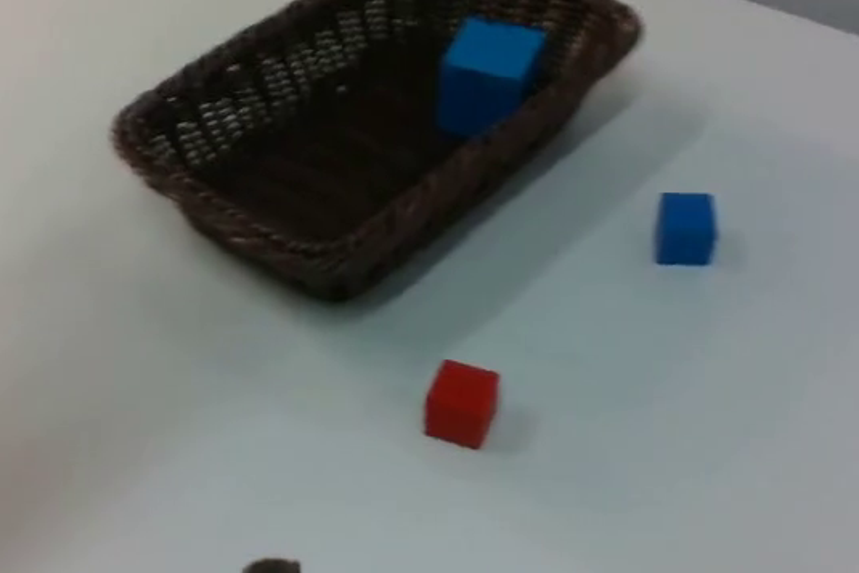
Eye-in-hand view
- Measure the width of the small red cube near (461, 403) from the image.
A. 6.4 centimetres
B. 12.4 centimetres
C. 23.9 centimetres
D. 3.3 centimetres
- D
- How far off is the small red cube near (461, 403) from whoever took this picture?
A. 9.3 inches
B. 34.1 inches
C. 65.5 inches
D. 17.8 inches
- D
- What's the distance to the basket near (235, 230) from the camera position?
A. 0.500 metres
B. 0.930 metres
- A
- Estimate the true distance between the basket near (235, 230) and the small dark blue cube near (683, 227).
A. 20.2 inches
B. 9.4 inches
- B
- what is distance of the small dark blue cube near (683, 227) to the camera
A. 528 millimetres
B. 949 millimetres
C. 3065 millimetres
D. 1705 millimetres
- A
